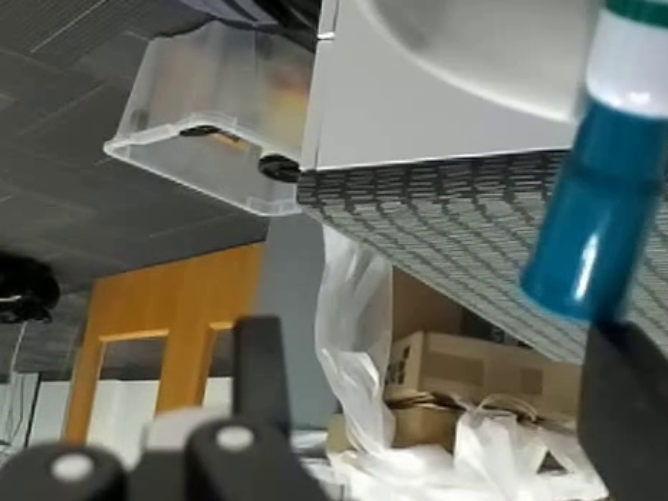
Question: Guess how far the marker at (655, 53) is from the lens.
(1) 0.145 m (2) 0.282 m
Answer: 1

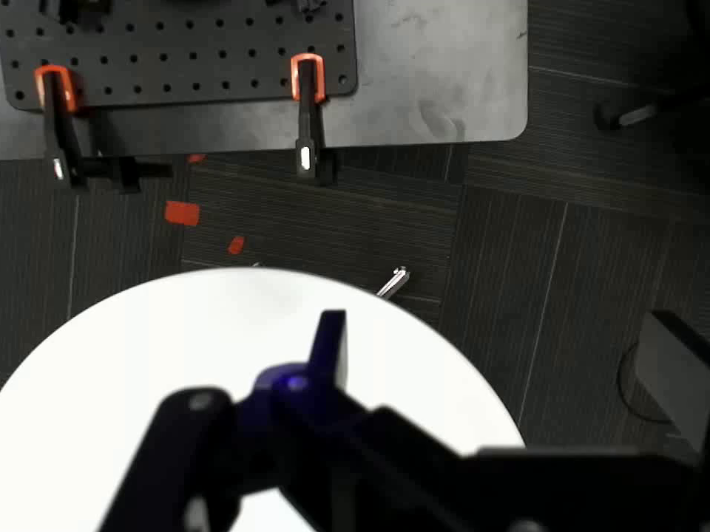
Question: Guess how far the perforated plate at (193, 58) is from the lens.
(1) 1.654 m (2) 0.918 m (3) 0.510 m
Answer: 3

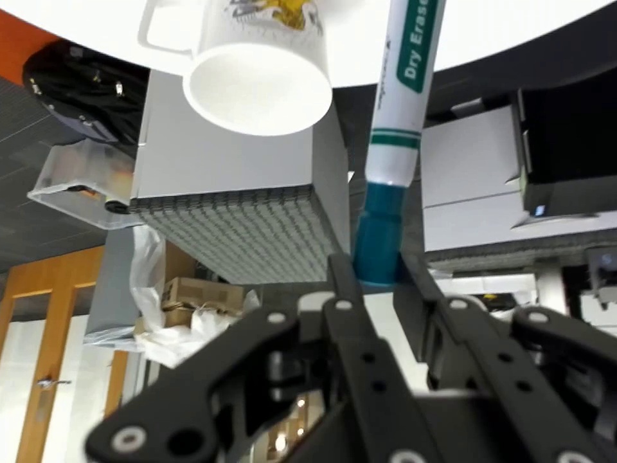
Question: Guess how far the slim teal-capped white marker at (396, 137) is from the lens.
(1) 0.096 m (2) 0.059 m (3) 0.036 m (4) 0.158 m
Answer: 4

